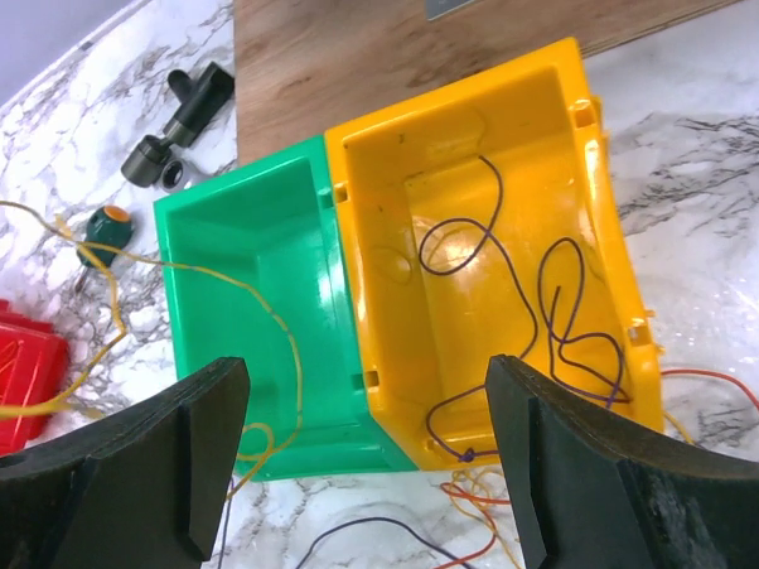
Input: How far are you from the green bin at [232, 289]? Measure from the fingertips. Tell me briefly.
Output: 22.1 centimeters.
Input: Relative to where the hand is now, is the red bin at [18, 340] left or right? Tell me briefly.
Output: From what I can see, left.
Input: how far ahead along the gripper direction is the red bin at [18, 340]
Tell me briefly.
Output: Around 17.5 centimeters to go.
